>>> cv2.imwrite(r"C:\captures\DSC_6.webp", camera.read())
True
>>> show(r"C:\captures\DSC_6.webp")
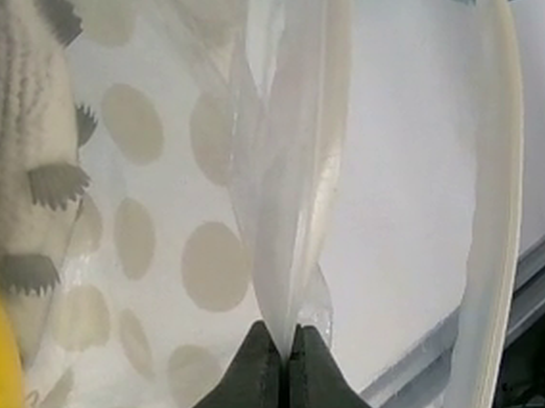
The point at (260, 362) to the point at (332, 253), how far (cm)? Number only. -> 29.5
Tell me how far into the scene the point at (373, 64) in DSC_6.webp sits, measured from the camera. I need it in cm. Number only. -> 41.8
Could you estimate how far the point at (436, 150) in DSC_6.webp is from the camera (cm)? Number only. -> 45.4
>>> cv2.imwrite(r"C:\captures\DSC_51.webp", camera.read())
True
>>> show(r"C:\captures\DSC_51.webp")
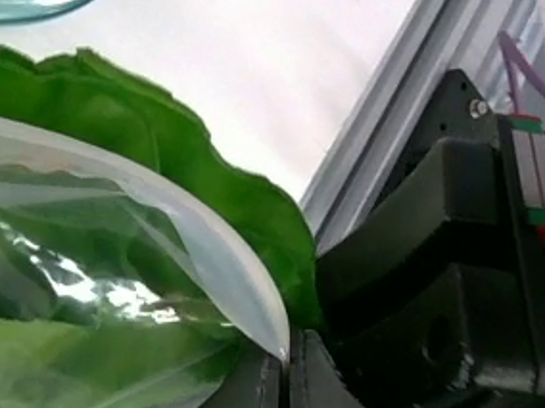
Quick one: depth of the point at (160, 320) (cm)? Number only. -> 14.3
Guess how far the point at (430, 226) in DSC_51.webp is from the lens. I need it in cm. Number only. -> 13.9
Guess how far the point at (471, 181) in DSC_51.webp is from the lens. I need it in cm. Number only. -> 14.1
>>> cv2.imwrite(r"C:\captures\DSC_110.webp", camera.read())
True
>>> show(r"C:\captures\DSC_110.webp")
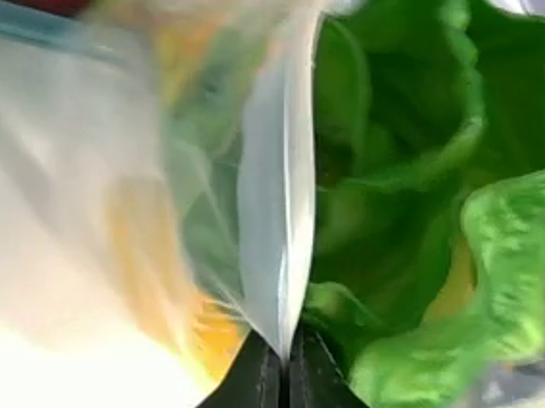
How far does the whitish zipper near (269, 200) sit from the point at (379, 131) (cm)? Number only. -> 4.8
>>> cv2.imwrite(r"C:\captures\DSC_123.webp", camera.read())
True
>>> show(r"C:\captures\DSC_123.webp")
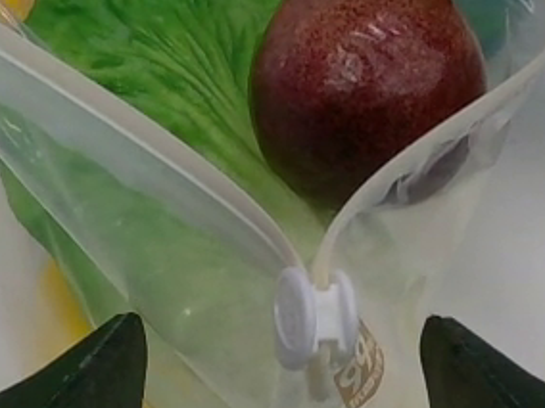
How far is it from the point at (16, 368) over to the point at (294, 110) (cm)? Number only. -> 22.7
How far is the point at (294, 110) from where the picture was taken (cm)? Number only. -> 18.1
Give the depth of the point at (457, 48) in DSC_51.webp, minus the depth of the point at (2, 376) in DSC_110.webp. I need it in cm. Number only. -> 18.3
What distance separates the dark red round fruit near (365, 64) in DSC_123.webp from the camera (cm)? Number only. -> 17.2
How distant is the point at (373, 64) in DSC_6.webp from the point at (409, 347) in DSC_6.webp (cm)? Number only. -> 17.1
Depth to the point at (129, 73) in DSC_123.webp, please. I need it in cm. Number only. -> 21.2
